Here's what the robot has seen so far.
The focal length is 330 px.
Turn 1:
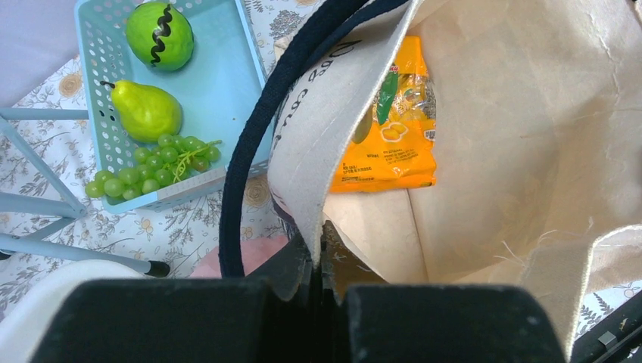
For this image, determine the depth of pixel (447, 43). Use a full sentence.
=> The distance from the camera to pixel (447, 43) is 34.2 centimetres.
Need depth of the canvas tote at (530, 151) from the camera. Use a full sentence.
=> The distance between the lens and the canvas tote at (530, 151) is 29.7 centimetres.
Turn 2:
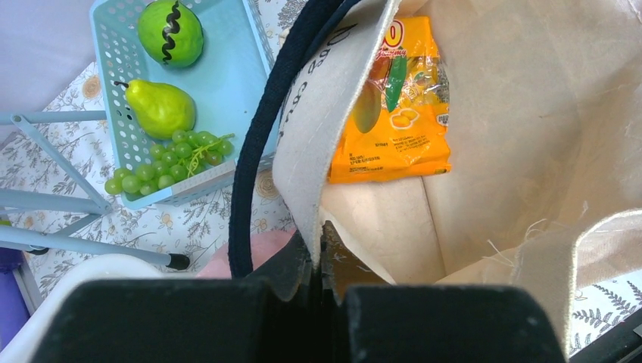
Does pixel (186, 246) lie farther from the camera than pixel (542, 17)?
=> yes
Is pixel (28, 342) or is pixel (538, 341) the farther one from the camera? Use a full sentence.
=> Comparing pixel (28, 342) with pixel (538, 341), the object at greater depth is pixel (28, 342).
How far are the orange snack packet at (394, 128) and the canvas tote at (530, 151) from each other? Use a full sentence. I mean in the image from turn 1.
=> The orange snack packet at (394, 128) and the canvas tote at (530, 151) sit about 12.8 centimetres from each other.
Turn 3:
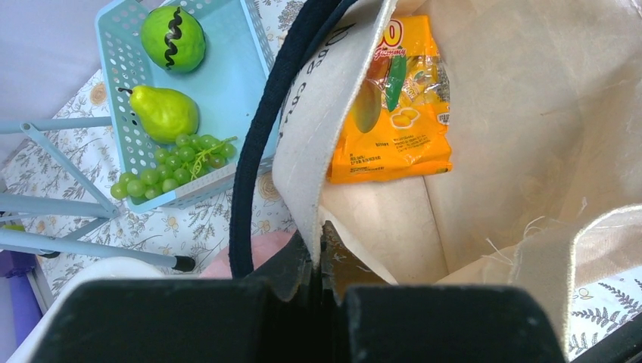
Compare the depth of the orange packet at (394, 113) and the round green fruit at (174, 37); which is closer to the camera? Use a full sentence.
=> Checking the orange packet at (394, 113) against the round green fruit at (174, 37), the one with less depth is the orange packet.
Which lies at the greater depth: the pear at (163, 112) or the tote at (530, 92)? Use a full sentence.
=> Of the two, the pear at (163, 112) and the tote at (530, 92), the farther is the pear.
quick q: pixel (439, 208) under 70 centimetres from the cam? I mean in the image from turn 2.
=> yes
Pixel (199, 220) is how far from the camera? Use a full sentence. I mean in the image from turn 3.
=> The estimated depth of pixel (199, 220) from the camera is 43.7 centimetres.
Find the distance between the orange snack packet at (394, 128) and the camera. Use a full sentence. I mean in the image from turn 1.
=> The orange snack packet at (394, 128) is at a depth of 34.6 centimetres.
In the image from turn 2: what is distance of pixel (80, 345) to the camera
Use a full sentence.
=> Relative to the camera, pixel (80, 345) sits at a depth of 3.0 centimetres.
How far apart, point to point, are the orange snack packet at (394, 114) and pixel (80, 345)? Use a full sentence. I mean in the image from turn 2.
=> The orange snack packet at (394, 114) and pixel (80, 345) are 32.7 centimetres apart.
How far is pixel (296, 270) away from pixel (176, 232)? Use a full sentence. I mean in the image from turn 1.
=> The distance from pixel (296, 270) to pixel (176, 232) is 37.8 centimetres.
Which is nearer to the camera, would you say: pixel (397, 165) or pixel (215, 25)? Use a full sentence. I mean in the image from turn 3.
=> Of pixel (397, 165) and pixel (215, 25), the camera is closer to pixel (397, 165).
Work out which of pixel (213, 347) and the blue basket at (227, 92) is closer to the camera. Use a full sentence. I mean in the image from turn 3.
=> When pixel (213, 347) and the blue basket at (227, 92) are compared by distance to the camera, the closer is pixel (213, 347).
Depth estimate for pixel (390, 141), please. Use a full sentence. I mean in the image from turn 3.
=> Pixel (390, 141) is at a depth of 32.4 centimetres.
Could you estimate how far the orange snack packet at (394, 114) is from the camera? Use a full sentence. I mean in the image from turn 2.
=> The camera is separated from the orange snack packet at (394, 114) by 33.0 centimetres.
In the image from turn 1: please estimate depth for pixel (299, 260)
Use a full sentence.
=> The distance between the lens and pixel (299, 260) is 9.4 centimetres.
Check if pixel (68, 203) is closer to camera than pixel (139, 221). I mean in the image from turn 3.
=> yes
